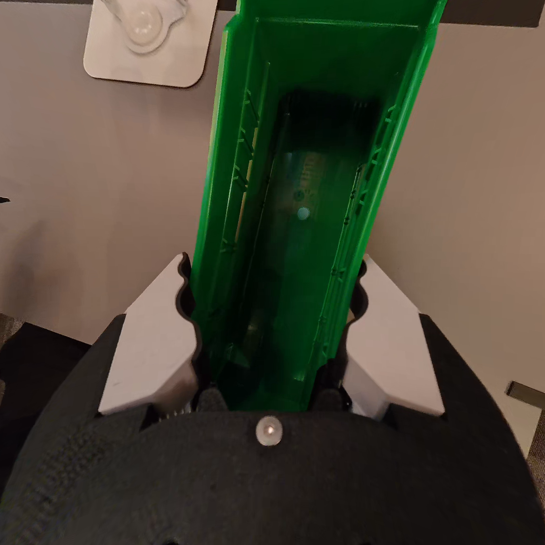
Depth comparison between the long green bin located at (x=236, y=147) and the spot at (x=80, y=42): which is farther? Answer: The spot at (x=80, y=42)
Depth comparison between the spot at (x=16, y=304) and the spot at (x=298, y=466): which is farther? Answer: The spot at (x=16, y=304)
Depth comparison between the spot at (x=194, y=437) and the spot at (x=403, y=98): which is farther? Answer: The spot at (x=403, y=98)
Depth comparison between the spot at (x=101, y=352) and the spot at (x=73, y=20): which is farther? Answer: The spot at (x=73, y=20)
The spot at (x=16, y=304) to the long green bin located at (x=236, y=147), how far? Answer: 57 centimeters
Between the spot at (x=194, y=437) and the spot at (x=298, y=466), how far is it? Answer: 2 centimeters
